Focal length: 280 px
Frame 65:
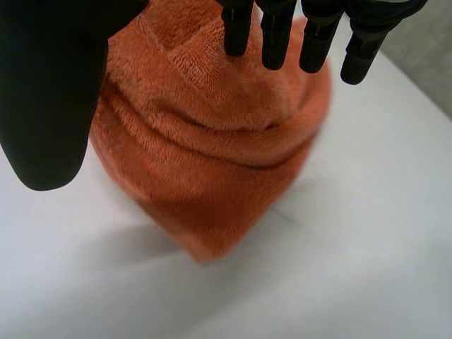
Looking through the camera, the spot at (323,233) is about 10 inches away.
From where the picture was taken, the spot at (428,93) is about 22 inches away.
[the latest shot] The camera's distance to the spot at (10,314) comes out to 6 inches.
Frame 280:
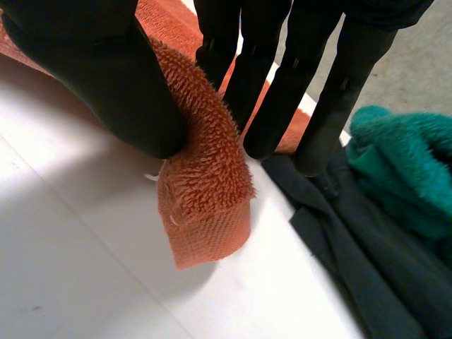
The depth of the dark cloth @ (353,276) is 7 inches.
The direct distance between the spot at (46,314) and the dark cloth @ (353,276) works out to 7 inches.
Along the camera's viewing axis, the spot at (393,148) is 7 inches out.
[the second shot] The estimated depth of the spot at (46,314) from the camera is 4 inches.
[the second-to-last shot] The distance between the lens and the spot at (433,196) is 13 inches.
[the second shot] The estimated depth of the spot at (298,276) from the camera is 7 inches.
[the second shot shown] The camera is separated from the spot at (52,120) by 5 inches.
